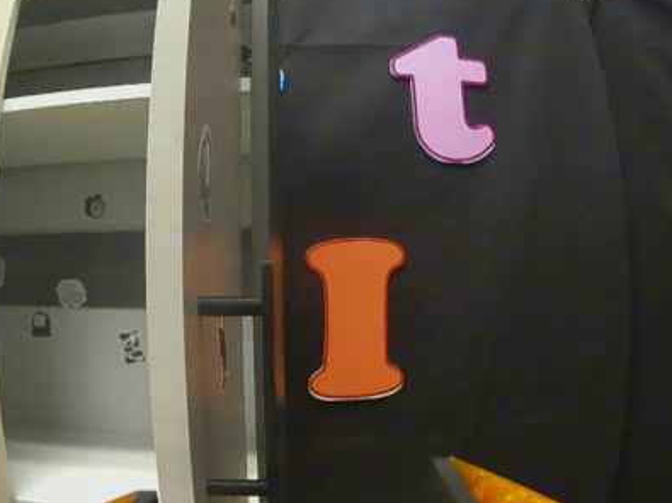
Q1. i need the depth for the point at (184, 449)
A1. 0.119 meters

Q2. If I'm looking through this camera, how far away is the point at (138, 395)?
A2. 0.411 meters

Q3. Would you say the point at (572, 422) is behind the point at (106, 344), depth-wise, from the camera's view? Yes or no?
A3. yes

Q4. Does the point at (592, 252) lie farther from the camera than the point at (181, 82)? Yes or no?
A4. yes

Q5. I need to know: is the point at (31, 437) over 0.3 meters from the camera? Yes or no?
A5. yes

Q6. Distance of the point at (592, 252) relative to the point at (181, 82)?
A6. 0.516 meters

